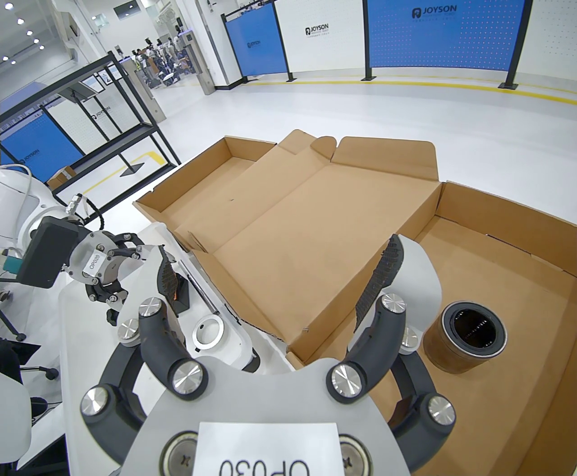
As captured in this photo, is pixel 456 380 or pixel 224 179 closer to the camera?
pixel 456 380

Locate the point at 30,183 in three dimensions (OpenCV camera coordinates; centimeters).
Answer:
(-34.5, -7.4, 29.1)

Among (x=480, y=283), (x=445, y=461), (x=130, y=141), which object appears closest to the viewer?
(x=445, y=461)

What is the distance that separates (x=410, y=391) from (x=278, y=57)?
4.107 metres

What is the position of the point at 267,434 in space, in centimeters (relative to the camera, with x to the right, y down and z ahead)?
(-0.2, 4.5, 4.8)

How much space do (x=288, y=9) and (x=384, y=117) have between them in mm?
2040

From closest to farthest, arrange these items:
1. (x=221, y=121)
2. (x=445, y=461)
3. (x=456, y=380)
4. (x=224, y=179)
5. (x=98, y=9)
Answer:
1. (x=445, y=461)
2. (x=456, y=380)
3. (x=224, y=179)
4. (x=221, y=121)
5. (x=98, y=9)

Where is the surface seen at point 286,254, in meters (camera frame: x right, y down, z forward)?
(0.013, 0.028, 0.311)

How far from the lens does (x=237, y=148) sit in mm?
629

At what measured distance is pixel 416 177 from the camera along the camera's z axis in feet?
1.067

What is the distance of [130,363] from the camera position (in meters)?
0.074

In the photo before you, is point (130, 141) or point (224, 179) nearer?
point (224, 179)

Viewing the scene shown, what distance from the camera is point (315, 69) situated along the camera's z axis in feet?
9.453

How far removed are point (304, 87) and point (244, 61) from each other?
1503 mm

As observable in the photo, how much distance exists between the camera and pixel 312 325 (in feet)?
0.761

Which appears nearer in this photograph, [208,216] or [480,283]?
[480,283]

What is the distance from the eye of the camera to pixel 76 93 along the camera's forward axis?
9.215ft

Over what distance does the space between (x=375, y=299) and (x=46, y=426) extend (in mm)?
507

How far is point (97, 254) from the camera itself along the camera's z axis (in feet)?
0.948

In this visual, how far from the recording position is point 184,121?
363.5 centimetres

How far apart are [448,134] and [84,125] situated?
495.5 cm

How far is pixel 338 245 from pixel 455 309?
0.140 metres

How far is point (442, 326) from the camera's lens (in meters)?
0.187
